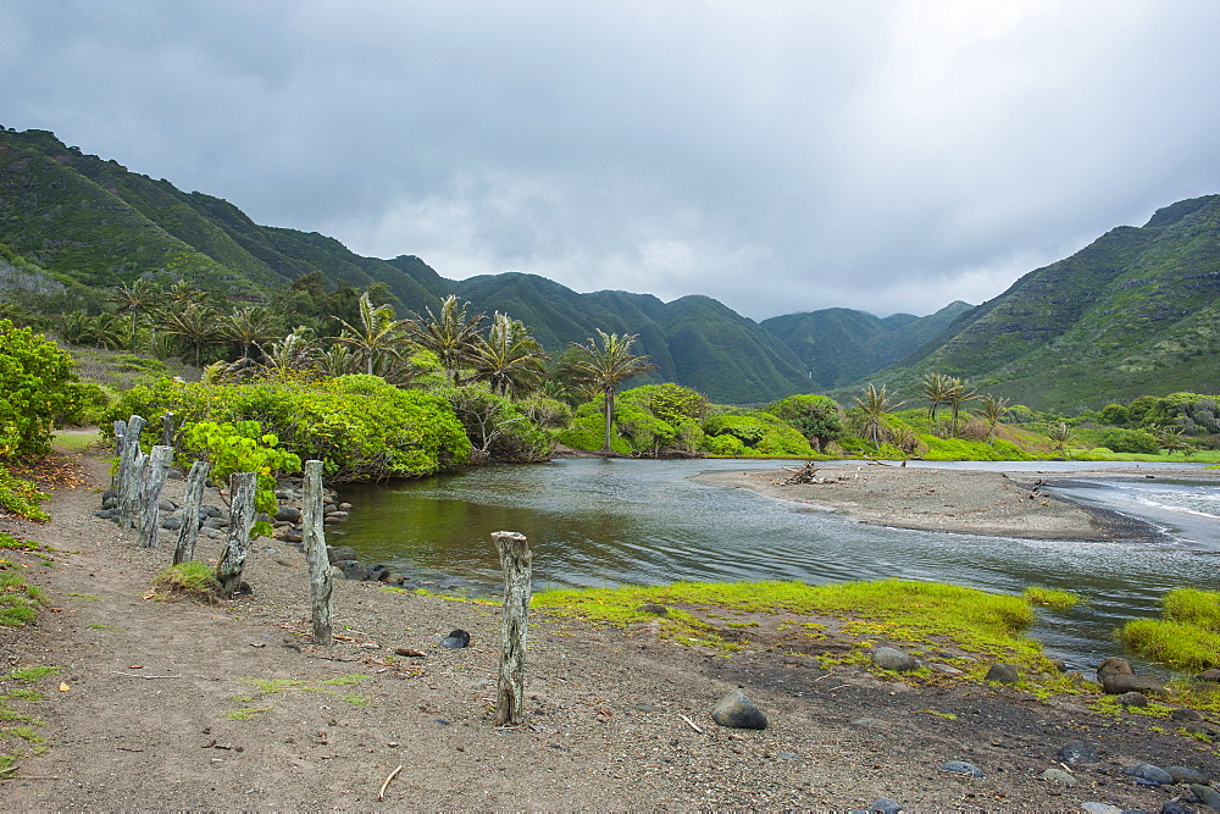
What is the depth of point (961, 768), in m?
5.20
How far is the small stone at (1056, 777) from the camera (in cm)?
511.7
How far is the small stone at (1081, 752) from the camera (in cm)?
560.9
